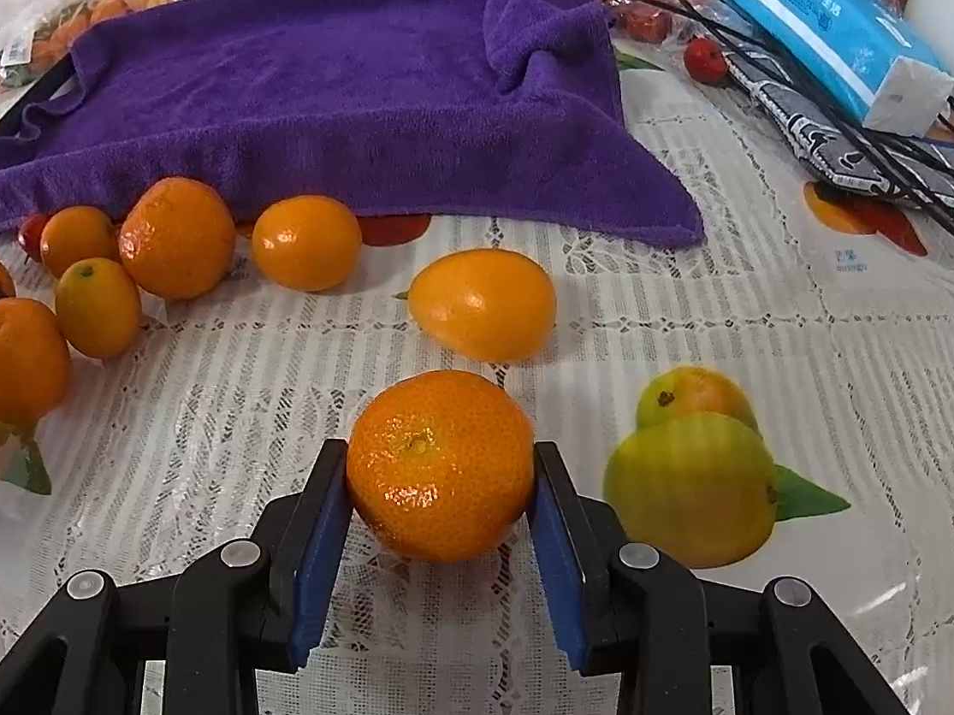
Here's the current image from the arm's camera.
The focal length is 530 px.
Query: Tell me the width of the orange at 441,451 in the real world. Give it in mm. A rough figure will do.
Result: 36mm wide.
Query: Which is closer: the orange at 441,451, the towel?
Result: The orange.
